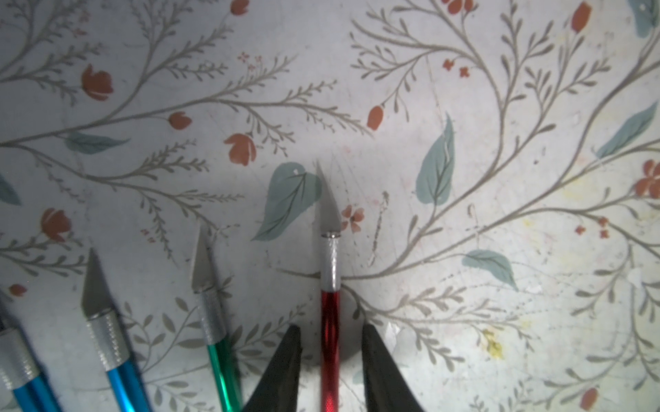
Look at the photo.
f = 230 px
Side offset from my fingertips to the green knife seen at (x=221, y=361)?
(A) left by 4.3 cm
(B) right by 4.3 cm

A

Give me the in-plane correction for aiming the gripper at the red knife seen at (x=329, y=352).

Left by 0.0 cm, down by 0.4 cm.

